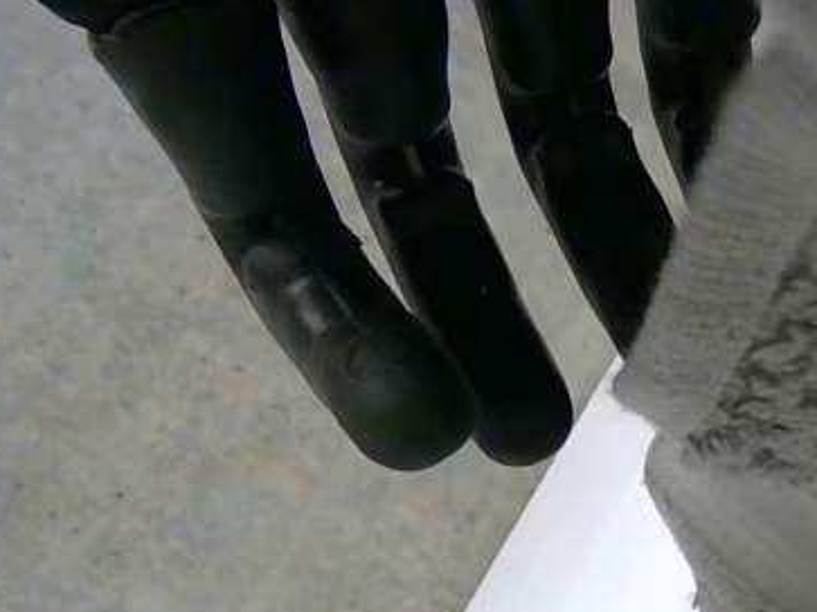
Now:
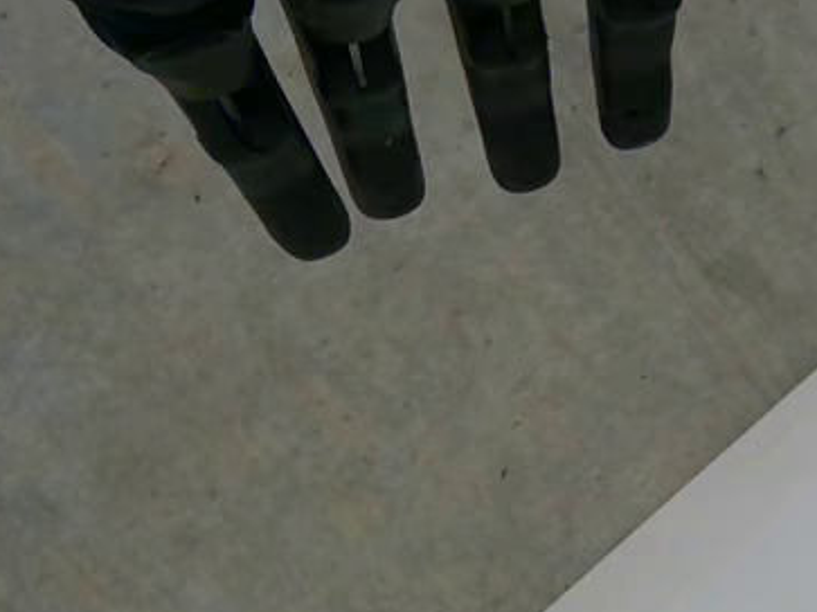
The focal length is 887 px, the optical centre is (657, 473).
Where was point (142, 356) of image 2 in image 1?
out of view
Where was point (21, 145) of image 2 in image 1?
out of view
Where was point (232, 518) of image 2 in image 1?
[152, 515]
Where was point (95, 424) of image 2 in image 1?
out of view
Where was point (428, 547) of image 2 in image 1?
[378, 482]
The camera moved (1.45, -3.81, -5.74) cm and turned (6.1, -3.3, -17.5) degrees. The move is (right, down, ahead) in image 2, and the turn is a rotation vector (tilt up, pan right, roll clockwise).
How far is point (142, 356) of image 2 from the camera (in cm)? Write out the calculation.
Same point in image 1: out of view, so can't triangulate
Depth ≈ 58.1 cm
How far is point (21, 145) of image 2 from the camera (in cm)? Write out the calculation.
Same point in image 1: out of view, so can't triangulate
Depth ≈ 55.1 cm
